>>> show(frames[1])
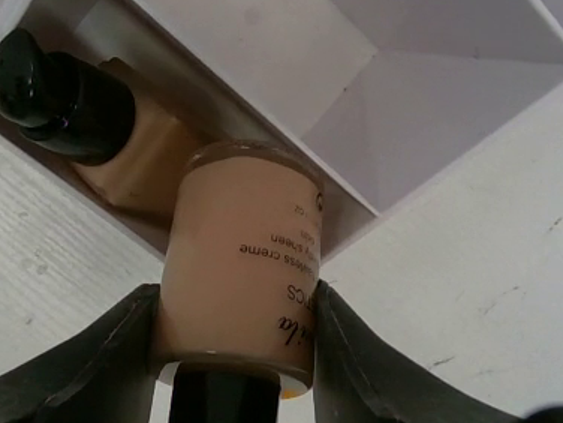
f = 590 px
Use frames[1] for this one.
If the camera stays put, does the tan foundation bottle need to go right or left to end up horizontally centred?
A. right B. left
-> A
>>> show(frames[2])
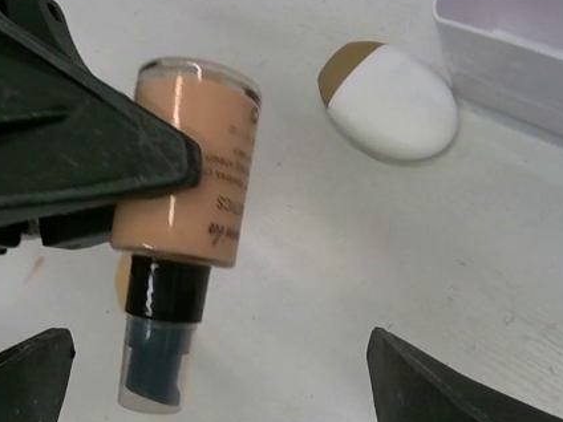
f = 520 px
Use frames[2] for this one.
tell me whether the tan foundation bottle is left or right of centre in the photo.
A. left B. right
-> A
